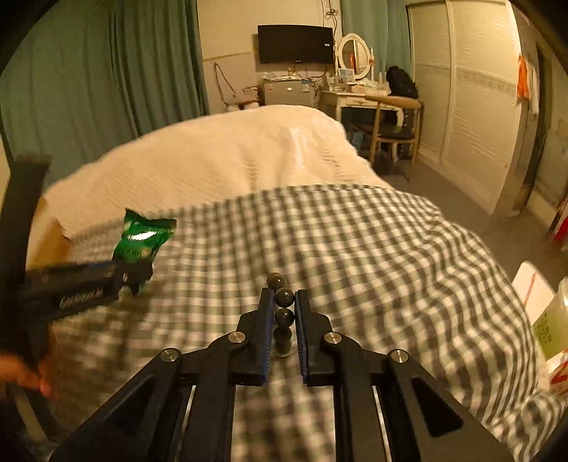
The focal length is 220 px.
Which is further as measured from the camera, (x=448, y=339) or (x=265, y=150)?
(x=265, y=150)

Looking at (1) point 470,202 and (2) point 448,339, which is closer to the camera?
(2) point 448,339

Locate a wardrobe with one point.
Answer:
(472, 107)

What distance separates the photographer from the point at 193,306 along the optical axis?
20.3cm

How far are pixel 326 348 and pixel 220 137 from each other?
18.18 inches

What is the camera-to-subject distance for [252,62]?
1.555m

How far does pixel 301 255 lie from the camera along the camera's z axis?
223 mm

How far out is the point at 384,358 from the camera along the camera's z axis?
0.221ft

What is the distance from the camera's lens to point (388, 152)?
6.699ft

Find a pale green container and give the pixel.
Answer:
(554, 320)

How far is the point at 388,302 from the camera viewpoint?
168mm

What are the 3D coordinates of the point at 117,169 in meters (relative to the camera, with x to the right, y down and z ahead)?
(-0.371, -0.155, 0.367)

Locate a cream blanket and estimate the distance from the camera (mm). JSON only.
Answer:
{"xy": [231, 160], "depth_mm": 380}

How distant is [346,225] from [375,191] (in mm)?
84

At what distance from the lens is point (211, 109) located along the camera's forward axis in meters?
1.803

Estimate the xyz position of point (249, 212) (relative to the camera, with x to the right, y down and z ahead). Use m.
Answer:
(-0.046, -0.035, 0.289)

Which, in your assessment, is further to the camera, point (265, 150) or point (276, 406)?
point (265, 150)

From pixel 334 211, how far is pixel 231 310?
0.165 meters

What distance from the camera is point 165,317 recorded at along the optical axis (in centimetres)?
19.3

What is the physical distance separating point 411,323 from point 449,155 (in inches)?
88.61
